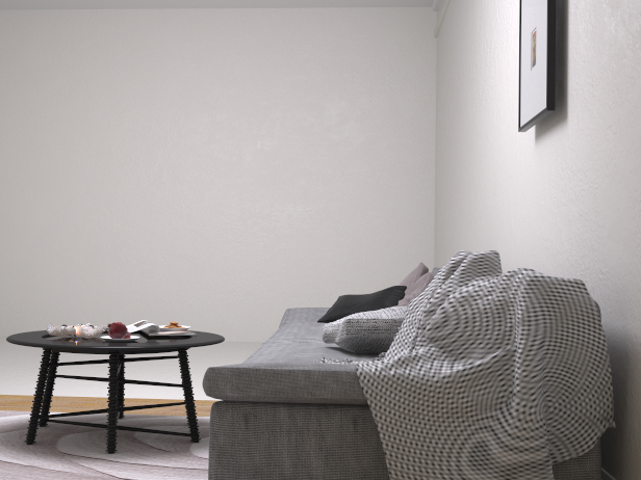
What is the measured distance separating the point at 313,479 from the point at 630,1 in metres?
1.59

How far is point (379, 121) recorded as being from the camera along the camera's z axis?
8785mm

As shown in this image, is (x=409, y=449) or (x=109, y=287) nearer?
(x=409, y=449)

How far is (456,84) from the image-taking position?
7013 millimetres

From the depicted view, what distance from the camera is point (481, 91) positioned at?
5.61 meters

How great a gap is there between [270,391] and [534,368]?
27.6 inches

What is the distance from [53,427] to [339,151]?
515cm

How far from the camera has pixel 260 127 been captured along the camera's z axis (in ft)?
29.0

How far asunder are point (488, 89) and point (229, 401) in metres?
3.26

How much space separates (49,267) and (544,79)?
653cm

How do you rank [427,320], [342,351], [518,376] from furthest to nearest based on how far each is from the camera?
[342,351] → [427,320] → [518,376]

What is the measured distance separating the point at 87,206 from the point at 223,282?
59.8 inches

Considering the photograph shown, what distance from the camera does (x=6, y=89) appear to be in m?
8.93

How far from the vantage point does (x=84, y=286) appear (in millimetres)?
8862

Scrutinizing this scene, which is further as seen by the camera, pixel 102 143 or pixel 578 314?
pixel 102 143

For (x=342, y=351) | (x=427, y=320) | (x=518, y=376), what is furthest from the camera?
(x=342, y=351)

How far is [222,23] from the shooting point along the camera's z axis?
8862 mm

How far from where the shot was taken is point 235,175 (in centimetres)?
883

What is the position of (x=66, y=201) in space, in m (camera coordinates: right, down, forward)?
(-2.48, -0.38, 8.88)

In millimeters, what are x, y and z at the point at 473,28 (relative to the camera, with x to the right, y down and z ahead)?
(988, -1368, 5997)

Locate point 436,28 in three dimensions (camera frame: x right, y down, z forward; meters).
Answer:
(1.06, -1.95, 8.51)

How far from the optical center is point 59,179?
889cm
